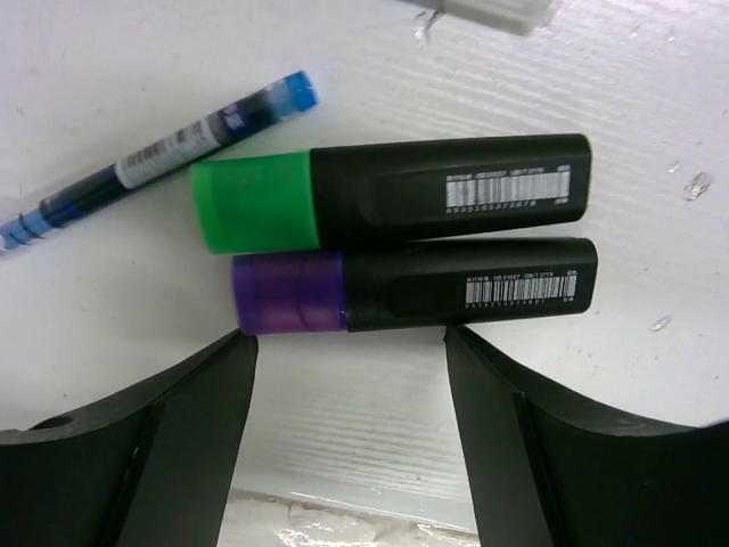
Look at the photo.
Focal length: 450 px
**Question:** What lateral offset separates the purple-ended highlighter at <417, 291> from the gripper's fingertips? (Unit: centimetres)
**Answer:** Just about 1.9 centimetres to the right.

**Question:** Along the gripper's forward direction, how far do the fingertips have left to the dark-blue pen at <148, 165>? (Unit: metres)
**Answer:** Close to 0.024 metres.

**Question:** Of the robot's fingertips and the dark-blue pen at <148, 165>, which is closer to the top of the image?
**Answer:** The dark-blue pen at <148, 165> is nearer the top of the image than the robot's fingertips.

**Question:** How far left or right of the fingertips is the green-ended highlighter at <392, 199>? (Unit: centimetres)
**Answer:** 1.2 centimetres to the right, roughly.

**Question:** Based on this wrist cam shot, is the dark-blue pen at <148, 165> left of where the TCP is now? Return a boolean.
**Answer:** True

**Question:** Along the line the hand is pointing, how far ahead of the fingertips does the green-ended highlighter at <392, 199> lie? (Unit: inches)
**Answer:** Approx. 0.3 inches.

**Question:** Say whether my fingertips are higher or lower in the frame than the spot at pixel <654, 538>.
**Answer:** In the frame, the fingertips appear higher than the spot at pixel <654, 538>.

